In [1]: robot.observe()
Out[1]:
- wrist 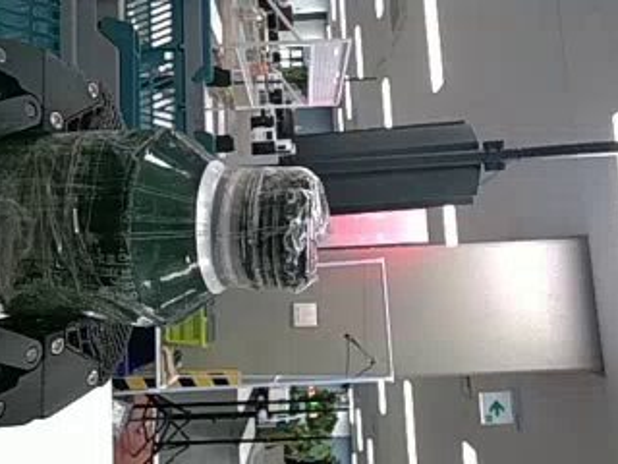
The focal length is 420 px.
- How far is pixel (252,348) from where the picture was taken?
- about 2.28m
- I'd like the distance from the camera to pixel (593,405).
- about 2.34m
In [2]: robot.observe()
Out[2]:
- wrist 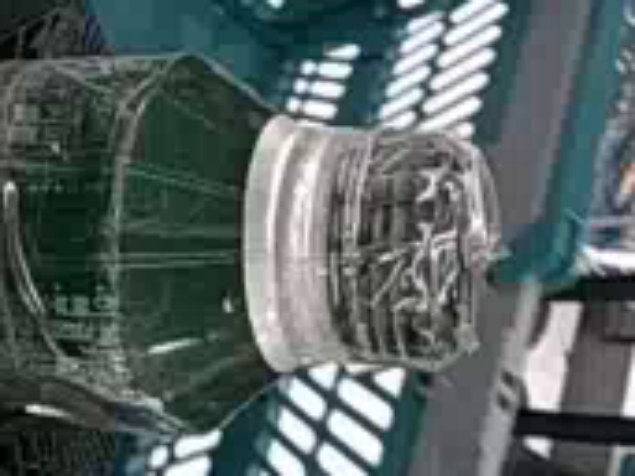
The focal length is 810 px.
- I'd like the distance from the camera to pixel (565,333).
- about 2.21m
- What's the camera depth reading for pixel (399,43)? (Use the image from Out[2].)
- about 0.41m
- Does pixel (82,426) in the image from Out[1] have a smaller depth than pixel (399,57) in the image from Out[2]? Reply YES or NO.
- NO
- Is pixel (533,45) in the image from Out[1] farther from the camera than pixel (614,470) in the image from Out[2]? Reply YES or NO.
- YES
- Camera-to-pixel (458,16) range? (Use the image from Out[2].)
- about 0.38m
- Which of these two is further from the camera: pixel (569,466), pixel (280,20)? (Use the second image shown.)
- pixel (569,466)
